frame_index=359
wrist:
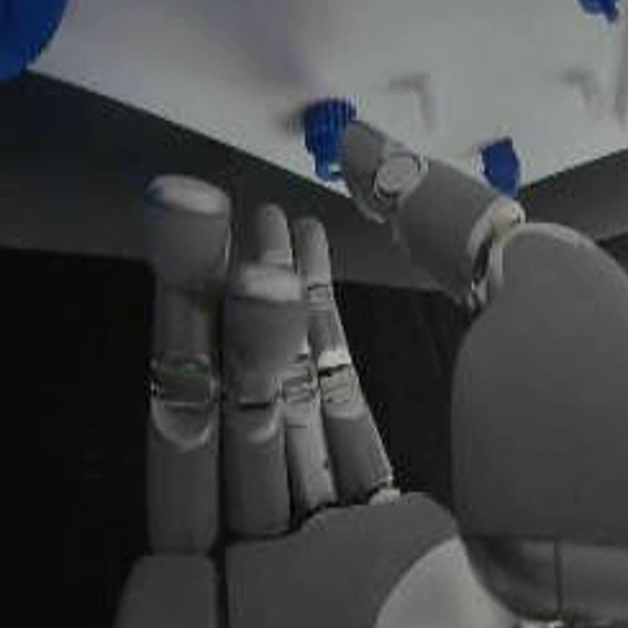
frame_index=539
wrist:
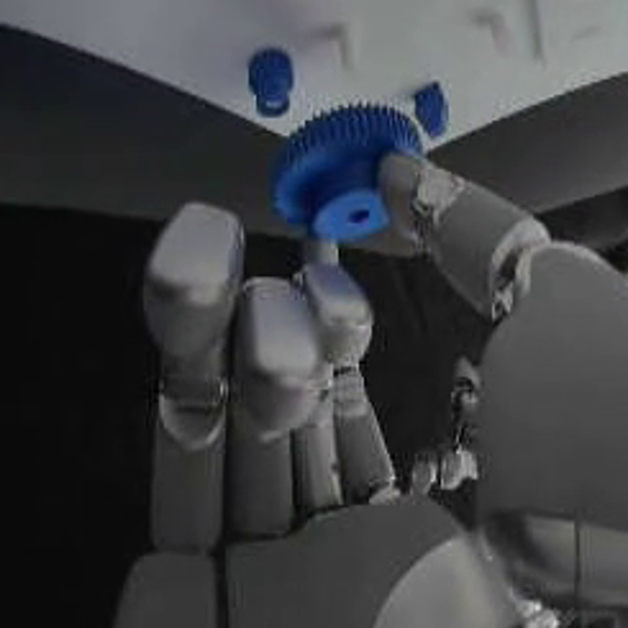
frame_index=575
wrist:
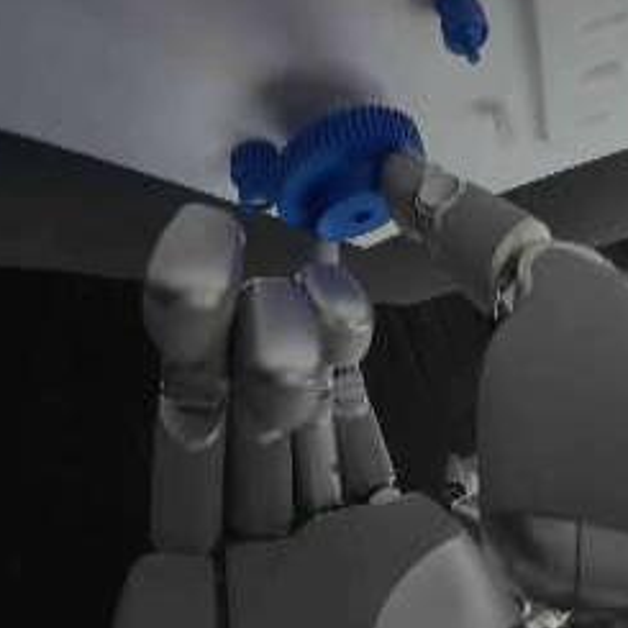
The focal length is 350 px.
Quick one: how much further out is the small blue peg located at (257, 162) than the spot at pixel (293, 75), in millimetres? 30
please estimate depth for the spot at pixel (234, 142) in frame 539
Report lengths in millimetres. 217
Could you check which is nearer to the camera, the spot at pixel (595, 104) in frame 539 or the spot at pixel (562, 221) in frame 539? spot at pixel (595, 104) in frame 539
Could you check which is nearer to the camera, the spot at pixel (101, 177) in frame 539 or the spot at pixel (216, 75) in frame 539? spot at pixel (216, 75) in frame 539
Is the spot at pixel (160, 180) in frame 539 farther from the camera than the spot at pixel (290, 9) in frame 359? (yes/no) Yes.
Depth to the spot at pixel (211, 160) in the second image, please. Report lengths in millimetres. 233
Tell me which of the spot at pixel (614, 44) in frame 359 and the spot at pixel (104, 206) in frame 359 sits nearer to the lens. spot at pixel (614, 44) in frame 359
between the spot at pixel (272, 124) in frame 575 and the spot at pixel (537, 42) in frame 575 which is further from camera spot at pixel (272, 124) in frame 575
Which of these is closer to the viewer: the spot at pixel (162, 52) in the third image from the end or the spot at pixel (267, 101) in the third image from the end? spot at pixel (162, 52) in the third image from the end
